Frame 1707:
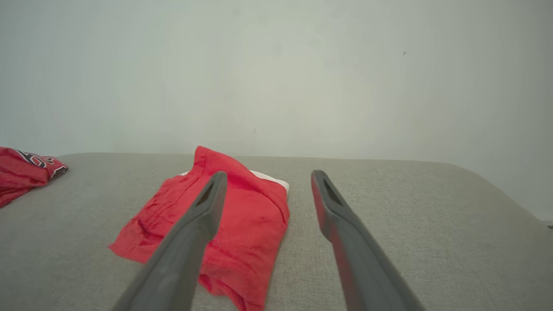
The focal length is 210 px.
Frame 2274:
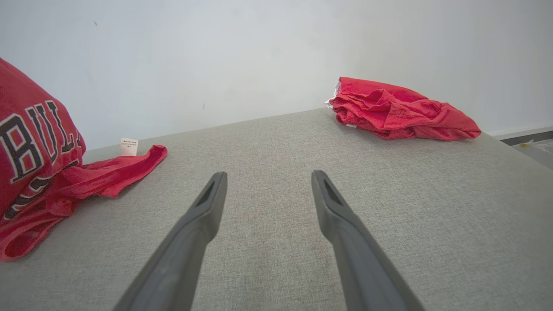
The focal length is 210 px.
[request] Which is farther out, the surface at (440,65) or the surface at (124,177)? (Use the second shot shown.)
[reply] surface at (440,65)
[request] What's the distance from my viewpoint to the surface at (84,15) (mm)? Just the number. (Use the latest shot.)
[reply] 456
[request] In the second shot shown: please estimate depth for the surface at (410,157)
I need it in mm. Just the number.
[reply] 254
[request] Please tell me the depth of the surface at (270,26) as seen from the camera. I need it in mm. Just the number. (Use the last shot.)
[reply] 499
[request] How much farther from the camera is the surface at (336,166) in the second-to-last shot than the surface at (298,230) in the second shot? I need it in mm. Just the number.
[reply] 213
